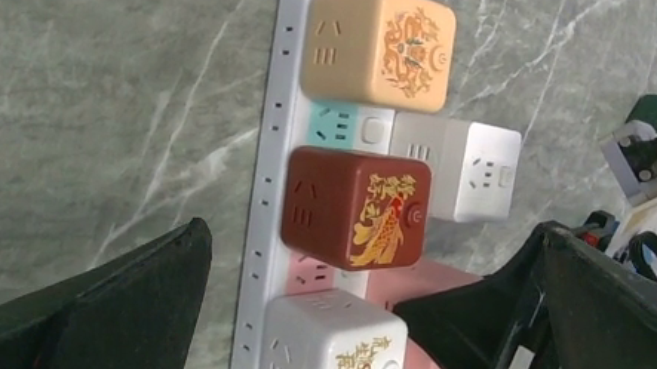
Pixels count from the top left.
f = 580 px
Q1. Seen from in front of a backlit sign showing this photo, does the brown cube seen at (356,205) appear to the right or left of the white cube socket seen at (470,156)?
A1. left

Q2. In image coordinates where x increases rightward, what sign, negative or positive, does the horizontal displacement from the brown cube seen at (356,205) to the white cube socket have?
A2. positive

